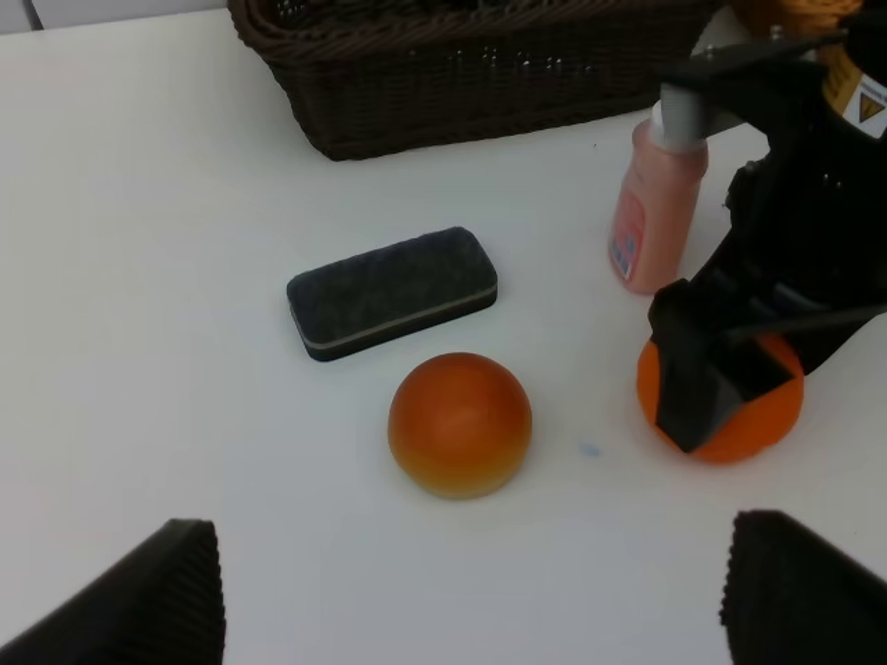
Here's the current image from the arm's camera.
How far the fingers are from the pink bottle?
13 inches
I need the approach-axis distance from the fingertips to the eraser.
13 inches
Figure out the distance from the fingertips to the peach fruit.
10 inches
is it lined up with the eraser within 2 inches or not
no
